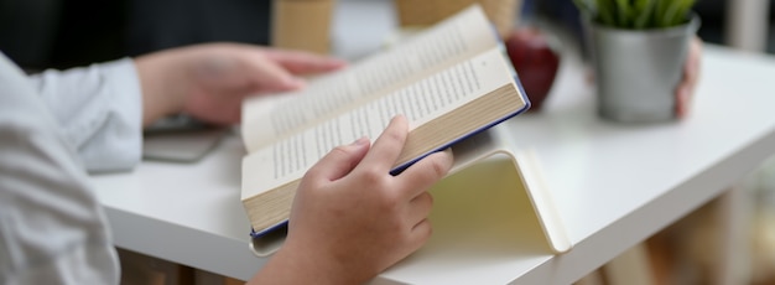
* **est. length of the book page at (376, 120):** 0.21 m
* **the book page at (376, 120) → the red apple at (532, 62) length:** 0.28 m
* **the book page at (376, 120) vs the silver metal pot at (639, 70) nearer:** the book page
